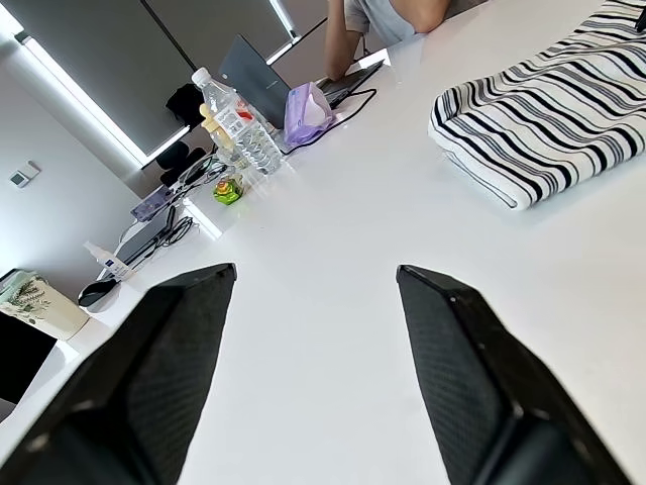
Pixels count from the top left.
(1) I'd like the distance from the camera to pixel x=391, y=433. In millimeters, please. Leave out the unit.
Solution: 148
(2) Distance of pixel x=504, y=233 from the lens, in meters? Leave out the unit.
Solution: 0.195
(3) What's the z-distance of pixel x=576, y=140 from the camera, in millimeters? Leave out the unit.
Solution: 208
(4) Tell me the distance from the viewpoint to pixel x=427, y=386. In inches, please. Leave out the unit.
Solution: 3.2
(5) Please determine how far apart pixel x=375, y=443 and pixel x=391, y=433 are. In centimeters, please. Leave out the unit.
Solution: 0.9
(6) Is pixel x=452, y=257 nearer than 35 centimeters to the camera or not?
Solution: Yes
